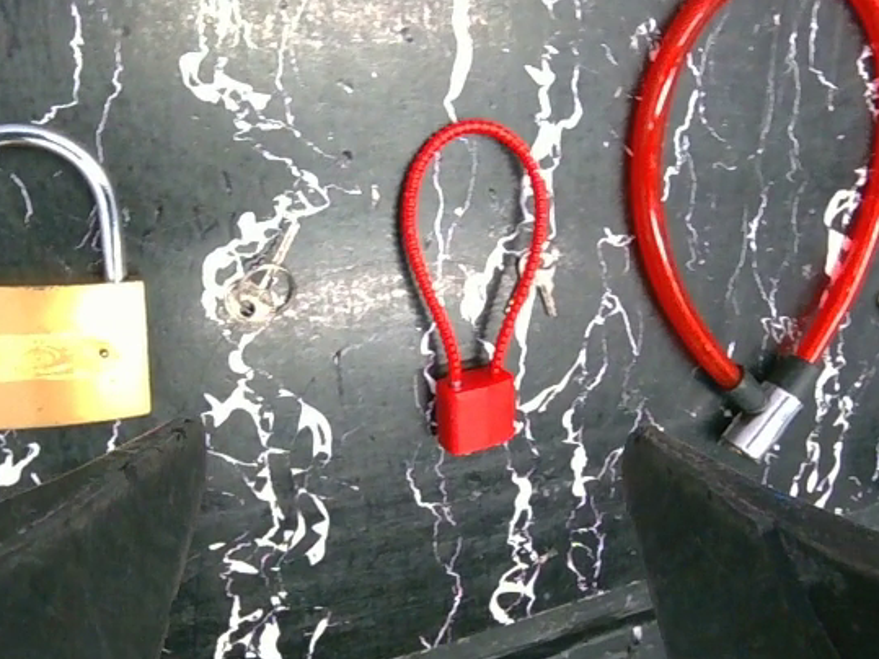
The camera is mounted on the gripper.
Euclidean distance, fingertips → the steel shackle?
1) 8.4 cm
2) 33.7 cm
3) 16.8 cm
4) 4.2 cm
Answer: 3
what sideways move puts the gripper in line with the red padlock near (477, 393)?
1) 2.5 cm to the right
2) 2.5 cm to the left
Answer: 1
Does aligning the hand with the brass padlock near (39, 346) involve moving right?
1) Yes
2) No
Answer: 2
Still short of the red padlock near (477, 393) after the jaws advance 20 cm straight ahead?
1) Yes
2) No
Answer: 2
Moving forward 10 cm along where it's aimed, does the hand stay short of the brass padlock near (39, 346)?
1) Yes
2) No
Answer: 2
